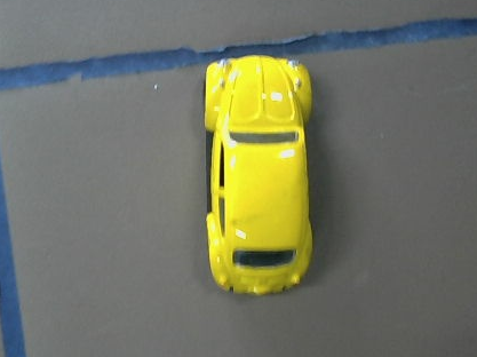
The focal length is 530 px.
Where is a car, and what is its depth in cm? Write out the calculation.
Location: (256, 94)
Edge pixels: (258, 56), (258, 294)
Size in the image = 294 - 56 = 238 px
Actual size ≈ 10.5 cm
Distance = focal length * actual size / size in the image = 530 * 10.5 / 238 = 23.4 cm
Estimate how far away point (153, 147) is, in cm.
25.1
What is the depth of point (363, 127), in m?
0.26
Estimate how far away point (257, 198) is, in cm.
21.9
